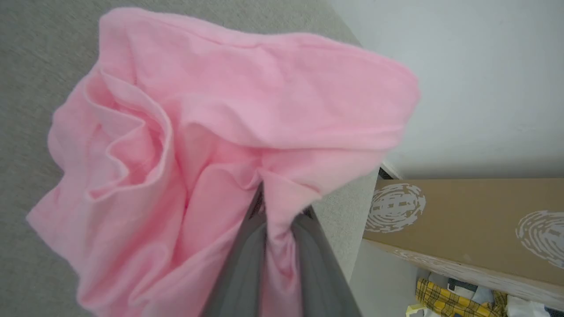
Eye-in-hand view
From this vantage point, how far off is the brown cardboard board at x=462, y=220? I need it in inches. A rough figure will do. I'd estimate 23 in.
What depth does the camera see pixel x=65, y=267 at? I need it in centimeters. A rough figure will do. 12 cm from the camera.
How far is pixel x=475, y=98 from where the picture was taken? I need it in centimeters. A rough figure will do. 47 cm or so.
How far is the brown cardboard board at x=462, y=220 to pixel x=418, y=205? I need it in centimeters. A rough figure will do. Around 12 cm.
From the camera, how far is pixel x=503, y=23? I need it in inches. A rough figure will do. It's 13 in away.
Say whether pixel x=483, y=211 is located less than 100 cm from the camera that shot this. Yes.
